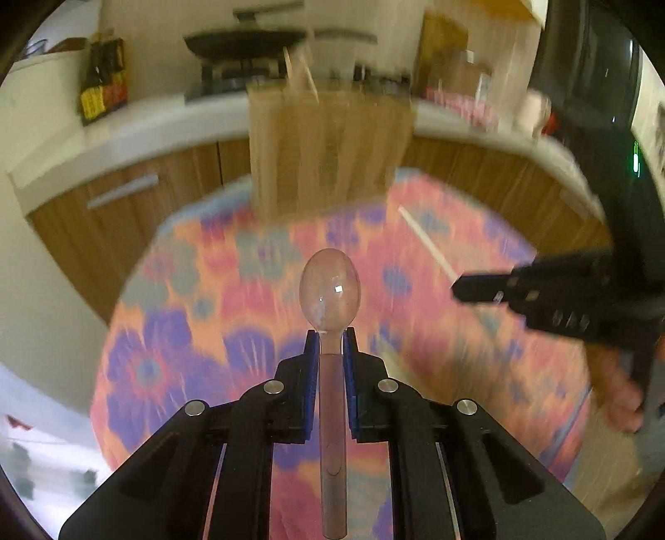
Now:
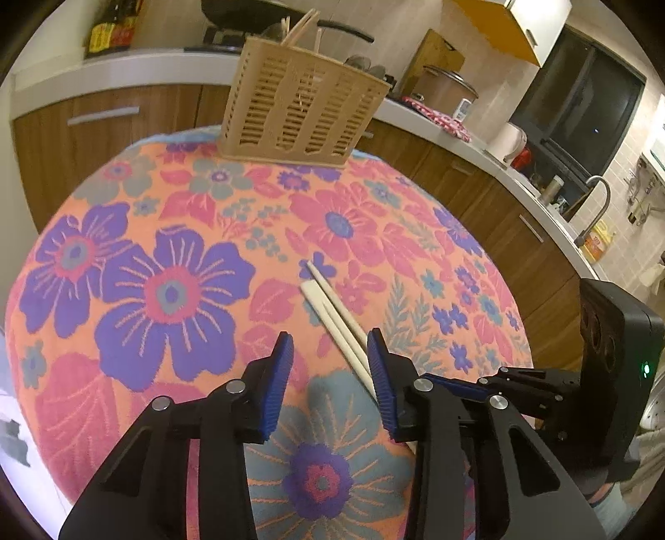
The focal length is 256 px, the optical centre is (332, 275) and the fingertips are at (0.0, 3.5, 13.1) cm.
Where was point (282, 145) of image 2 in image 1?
[320, 192]
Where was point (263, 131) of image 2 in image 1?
[298, 186]
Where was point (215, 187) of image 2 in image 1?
[266, 267]
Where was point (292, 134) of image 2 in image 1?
[329, 180]
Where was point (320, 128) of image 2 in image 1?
[356, 168]
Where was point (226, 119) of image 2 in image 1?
[255, 182]
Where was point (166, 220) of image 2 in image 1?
[227, 319]
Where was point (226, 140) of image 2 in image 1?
[261, 205]
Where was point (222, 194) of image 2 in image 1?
[275, 274]
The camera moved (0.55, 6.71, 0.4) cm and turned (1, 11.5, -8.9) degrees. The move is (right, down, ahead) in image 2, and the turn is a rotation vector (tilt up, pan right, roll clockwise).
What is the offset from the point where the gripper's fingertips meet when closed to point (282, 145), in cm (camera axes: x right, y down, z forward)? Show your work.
In image 1: (320, 192)
Lens distortion: too large to triangulate
Estimated depth ≈ 27.4 cm
Right of the camera ≈ -6.1 cm
Down from the camera ≈ -15.6 cm
From the fingertips = (right, down, depth) - fingertips = (-6.1, -15.6, 27.4) - (0.0, 3.5, 13.1) = (-6.1, -19.1, 14.3) cm
Would closing now pinch that exact spot? no
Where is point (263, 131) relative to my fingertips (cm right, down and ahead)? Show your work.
In image 1: (298, 186)
Lens distortion: too large to triangulate
Estimated depth ≈ 24.9 cm
Right of the camera ≈ -7.8 cm
Down from the camera ≈ -16.4 cm
From the fingertips = (right, down, depth) - fingertips = (-7.8, -16.4, 24.9) - (0.0, 3.5, 13.1) = (-7.8, -19.9, 11.8) cm
Would closing now pinch that exact spot? no
